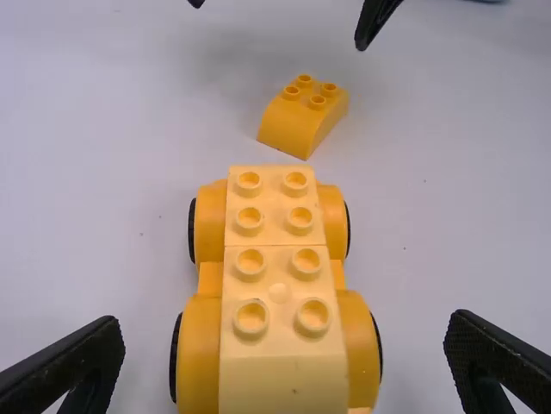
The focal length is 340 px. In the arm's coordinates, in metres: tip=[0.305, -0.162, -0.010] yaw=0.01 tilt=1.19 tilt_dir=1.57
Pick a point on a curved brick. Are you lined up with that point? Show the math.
Curved brick: at (303, 117)
Going straight down, the gripper lands at: (284, 332)
Error right in the image ~ 0.011 m
Error up in the image ~ 0.119 m
Image right, in the arm's axes = (cos(yaw), sin(yaw)) = (cos(0.01), sin(0.01)) = (1.000, 0.010)
Image up, in the arm's axes = (-sin(yaw), cos(yaw)) = (-0.010, 1.000)
Move = error right * image right + error up * image up = 0.011 * (1.000, 0.010) + 0.119 * (-0.010, 1.000) = (0.010, 0.119) m
New position = tip + move = (0.305, -0.162) + (0.010, 0.119) = (0.315, -0.043) m
Length of the move = sqrt(0.010**2 + 0.119**2) = 0.119 m
Lined up (within 0.02 m)? 0.119 >= 0.02, so no
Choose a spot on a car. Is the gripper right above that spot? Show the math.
Car: at (274, 289)
Going straight down, the gripper lands at: (284, 332)
Error right in the image ~ -0.003 m
Error up in the image ~ 0.008 m
Image right, in the arm's axes = (cos(yaw), sin(yaw)) = (cos(0.01), sin(0.01)) = (1.000, 0.010)
Image up, in the arm's axes = (-sin(yaw), cos(yaw)) = (-0.010, 1.000)
Move = error right * image right + error up * image up = -0.003 * (1.000, 0.010) + 0.008 * (-0.010, 1.000) = (-0.003, 0.008) m
New position = tip + move = (0.305, -0.162) + (-0.003, 0.008) = (0.302, -0.154) m
Length of the move = sqrt((-0.003)**2 + 0.008**2) = 0.009 m
Lined up (within 0.02 m)? 0.009 < 0.02, so yes
